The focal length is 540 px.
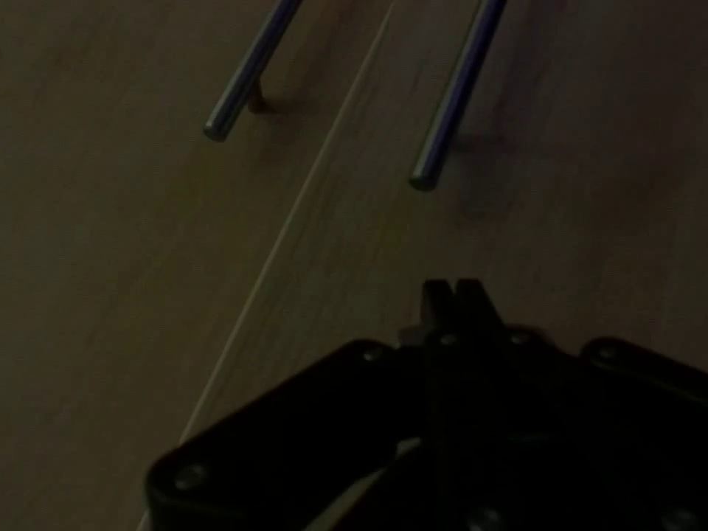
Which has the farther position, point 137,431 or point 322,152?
point 322,152

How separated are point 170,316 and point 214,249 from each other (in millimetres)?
37

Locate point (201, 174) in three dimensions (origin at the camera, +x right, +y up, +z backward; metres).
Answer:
(-0.077, 0.046, -0.273)

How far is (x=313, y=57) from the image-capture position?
11.53 inches

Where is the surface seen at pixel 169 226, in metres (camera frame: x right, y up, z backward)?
(-0.090, 0.019, -0.265)

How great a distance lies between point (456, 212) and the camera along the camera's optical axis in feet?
0.83

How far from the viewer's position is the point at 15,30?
0.996 ft

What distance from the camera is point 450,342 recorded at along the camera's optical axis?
12.6 centimetres

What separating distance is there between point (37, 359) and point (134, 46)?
17.4 centimetres

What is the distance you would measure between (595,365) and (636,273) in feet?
0.45

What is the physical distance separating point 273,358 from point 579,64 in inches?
8.29

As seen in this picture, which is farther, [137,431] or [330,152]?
[330,152]

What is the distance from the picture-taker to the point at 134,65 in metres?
0.30

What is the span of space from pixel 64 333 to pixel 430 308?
185 mm

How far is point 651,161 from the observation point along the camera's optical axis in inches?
9.93

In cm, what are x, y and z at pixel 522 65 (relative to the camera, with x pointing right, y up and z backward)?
(8.7, 10.3, -27.8)

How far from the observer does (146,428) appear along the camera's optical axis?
23.6 centimetres

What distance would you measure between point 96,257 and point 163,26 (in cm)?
13.7

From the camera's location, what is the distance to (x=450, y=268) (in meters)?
0.24

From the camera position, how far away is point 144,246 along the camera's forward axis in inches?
10.31

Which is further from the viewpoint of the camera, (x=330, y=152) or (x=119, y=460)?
(x=330, y=152)
